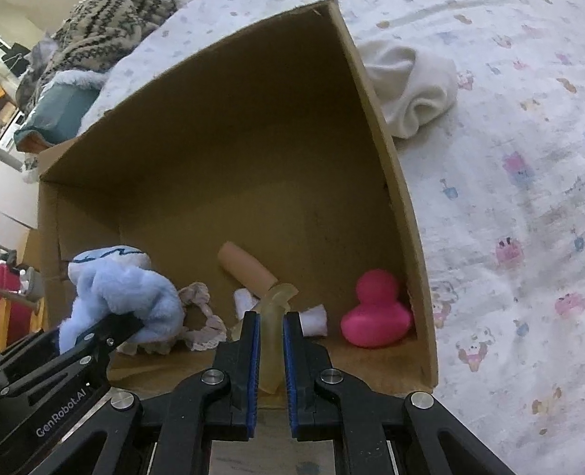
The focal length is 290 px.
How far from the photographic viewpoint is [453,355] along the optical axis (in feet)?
0.496

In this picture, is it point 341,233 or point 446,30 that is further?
point 446,30

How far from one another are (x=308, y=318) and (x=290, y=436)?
86 millimetres

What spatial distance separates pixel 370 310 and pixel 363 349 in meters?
0.023

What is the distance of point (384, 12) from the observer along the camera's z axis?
1.085ft

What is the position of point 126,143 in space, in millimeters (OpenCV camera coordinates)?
(-130, -76, 195)

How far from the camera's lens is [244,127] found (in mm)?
221

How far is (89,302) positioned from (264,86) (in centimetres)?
17.2

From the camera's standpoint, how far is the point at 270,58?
14.5cm

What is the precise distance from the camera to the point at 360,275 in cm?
19.4

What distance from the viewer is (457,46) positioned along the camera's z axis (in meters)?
0.236

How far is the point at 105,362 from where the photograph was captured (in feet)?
0.385

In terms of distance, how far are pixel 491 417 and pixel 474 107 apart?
0.796 feet

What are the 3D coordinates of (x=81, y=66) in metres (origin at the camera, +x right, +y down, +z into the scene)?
(-0.489, -0.418, 0.462)

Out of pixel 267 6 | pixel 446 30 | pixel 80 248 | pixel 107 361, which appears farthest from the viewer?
pixel 267 6

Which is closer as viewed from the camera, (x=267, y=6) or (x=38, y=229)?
(x=38, y=229)

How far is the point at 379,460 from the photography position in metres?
0.047

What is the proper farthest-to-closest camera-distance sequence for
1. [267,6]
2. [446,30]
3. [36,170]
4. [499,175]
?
1. [36,170]
2. [267,6]
3. [446,30]
4. [499,175]

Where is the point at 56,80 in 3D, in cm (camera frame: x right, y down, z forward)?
(-51.3, -36.0, 41.4)

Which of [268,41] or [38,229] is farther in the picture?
[38,229]

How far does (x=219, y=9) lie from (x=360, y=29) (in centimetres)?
51.7

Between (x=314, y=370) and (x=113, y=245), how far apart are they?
275mm

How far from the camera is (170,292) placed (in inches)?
6.16
